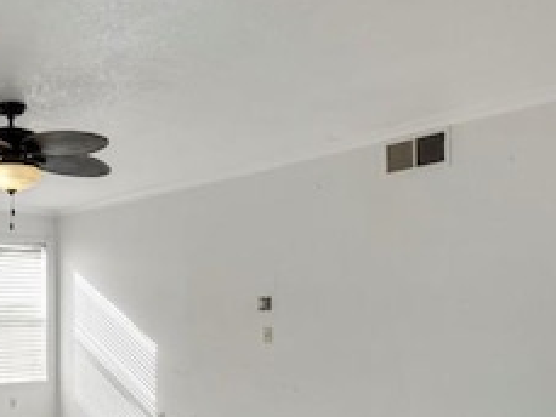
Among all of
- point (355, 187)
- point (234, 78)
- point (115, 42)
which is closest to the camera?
point (115, 42)

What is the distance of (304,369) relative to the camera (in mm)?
4992

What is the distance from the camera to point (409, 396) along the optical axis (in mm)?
4509

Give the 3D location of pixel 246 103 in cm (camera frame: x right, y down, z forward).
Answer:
(-21, -58, 397)

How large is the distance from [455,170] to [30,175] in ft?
8.28

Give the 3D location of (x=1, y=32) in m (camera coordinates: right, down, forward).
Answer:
(-1.14, -0.74, 2.71)

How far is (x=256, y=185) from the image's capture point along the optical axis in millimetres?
5466

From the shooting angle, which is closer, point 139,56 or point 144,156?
point 139,56

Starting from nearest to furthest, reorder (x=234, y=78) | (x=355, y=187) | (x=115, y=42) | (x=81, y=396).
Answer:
(x=115, y=42) < (x=234, y=78) < (x=355, y=187) < (x=81, y=396)

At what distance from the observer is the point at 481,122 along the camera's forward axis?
4477 mm

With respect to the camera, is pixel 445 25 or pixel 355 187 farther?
pixel 355 187

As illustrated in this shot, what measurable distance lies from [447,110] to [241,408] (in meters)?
2.57

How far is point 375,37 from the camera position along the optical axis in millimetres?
3268

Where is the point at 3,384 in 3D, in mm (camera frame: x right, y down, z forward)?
(-2767, 1780, 6301)

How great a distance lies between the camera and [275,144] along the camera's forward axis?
492 cm

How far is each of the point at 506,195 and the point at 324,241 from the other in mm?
1180

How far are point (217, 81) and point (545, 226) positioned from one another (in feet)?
6.38

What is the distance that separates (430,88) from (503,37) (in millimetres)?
645

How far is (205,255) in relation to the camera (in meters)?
5.70

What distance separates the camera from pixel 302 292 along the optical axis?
5.08 m

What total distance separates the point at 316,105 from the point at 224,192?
66.4 inches

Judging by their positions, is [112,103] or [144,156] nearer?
[112,103]

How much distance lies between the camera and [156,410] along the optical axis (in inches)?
232
